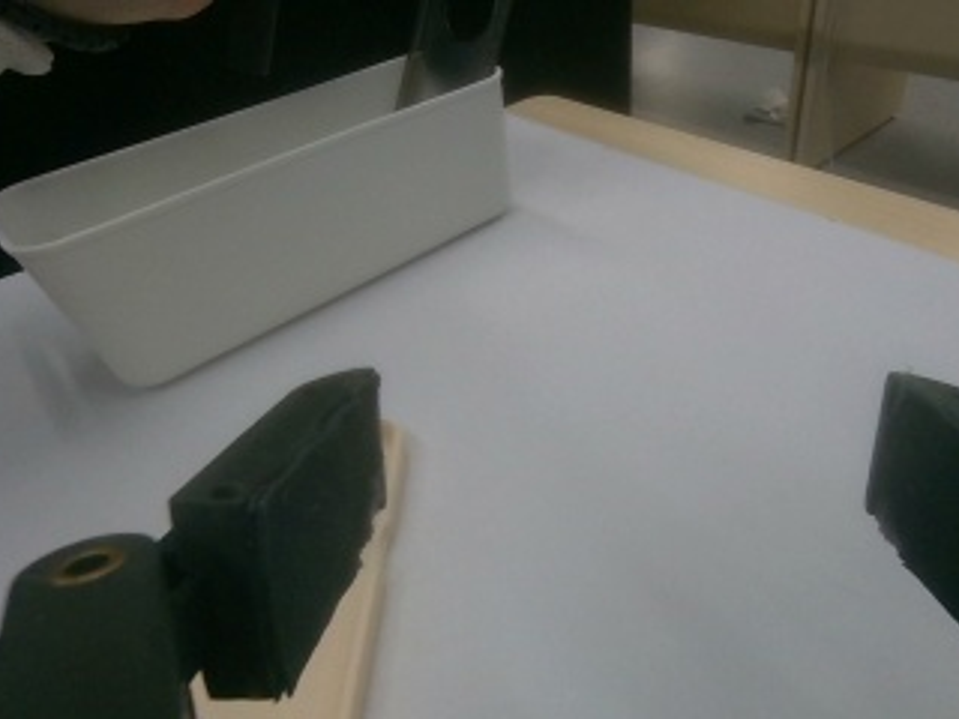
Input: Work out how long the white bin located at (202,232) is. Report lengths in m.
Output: 0.257 m.
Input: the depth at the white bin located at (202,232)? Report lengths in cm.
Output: 32.1 cm.
